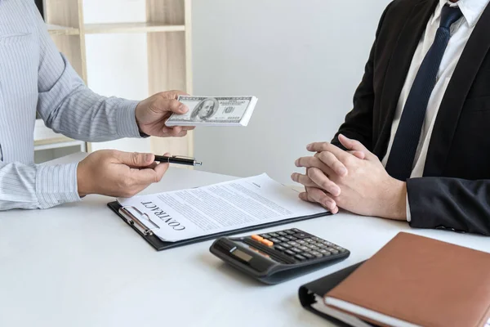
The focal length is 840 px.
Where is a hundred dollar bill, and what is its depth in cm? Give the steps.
Pixel: (214, 111)
Opposite edges: (167, 120), (254, 107)
Apparent size = sqrt((254 - 167)^2 + (120 - 107)^2) = 88 px
Physical size: about 13.7 cm
Depth = focal length * physical size / apparent size = 840 * 13.7 / 88 = 130.8 cm
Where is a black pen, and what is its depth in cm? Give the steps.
Pixel: (178, 160)
Opposite edges: (155, 158), (202, 163)
Apparent size = sqrt((202 - 155)^2 + (163 - 158)^2) = 47 px
Physical size: about 7.1 cm
Depth = focal length * physical size / apparent size = 840 * 7.1 / 47 = 126.9 cm
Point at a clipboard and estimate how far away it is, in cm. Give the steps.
Pixel: (166, 245)
Opposite edges: (107, 204), (329, 214)
Apparent size = sqrt((329 - 107)^2 + (214 - 204)^2) = 222 px
Physical size: about 31.5 cm
Depth = focal length * physical size / apparent size = 840 * 31.5 / 222 = 119.2 cm
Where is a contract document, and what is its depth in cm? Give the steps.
Pixel: (219, 208)
Opposite edges: (119, 203), (322, 207)
Apparent size = sqrt((322 - 119)^2 + (207 - 203)^2) = 203 px
Physical size: about 30.2 cm
Depth = focal length * physical size / apparent size = 840 * 30.2 / 203 = 125.0 cm
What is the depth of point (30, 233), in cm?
116.8
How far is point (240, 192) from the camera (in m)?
1.32
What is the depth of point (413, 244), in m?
1.05
